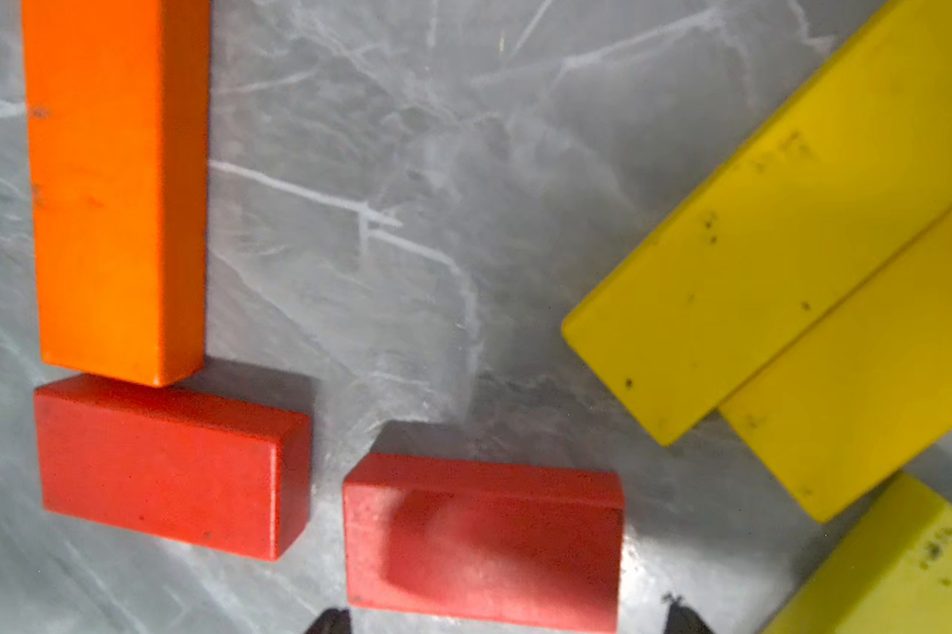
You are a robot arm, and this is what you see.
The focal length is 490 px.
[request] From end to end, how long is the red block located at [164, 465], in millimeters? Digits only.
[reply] 62
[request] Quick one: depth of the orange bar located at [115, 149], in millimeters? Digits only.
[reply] 96
